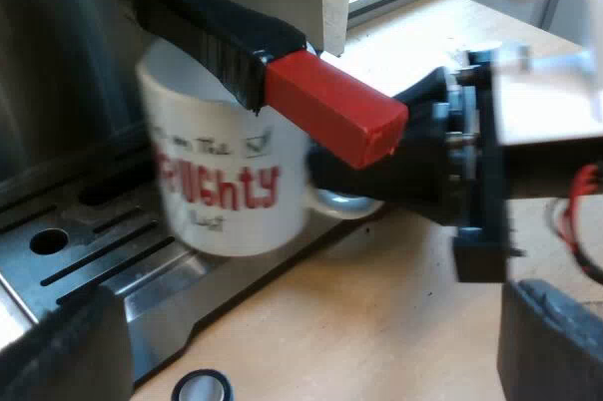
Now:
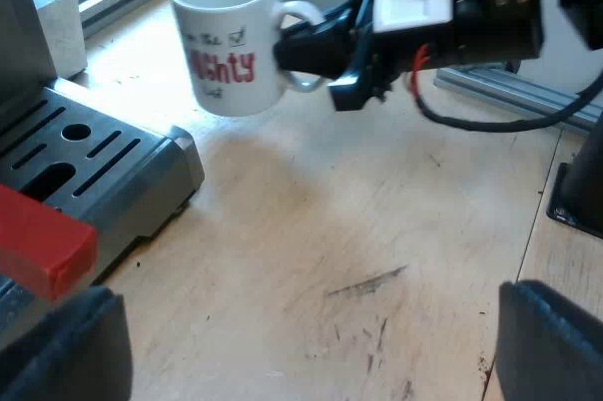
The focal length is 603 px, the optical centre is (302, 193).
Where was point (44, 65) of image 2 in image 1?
[316, 37]
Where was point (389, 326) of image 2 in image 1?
out of view
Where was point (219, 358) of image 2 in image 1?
[439, 333]
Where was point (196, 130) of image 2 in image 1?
hidden
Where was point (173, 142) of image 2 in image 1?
hidden
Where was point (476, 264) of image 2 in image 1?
out of view
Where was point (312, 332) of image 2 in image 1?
hidden
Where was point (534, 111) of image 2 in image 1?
out of view
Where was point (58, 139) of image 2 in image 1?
hidden
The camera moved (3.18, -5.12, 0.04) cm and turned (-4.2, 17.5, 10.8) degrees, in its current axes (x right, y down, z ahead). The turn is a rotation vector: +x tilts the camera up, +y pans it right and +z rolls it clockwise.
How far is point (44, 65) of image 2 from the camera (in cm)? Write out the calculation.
Match in image 1: (316, 37)
Lens distortion: small
Without the rotation = (316, 37) rotated by (4.2, -17.5, -10.8) degrees = (89, -2)
Parallax in y = -2 - 65 = -67 px
Pixels from centre = -2 - 193 = -195 px
Depth = (focal length * move down - pixels from centre * move ahead) / parallax = (603 * (-5.12) - (-195) * 0.04) / (-67) = (-3087.36 - (-7.8)) / (-67) = -3079.56 / (-67) = 46.0 cm
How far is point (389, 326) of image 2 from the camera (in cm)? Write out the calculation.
Match in image 1: out of view, so can't triangulate
Depth ≈ 40.5 cm
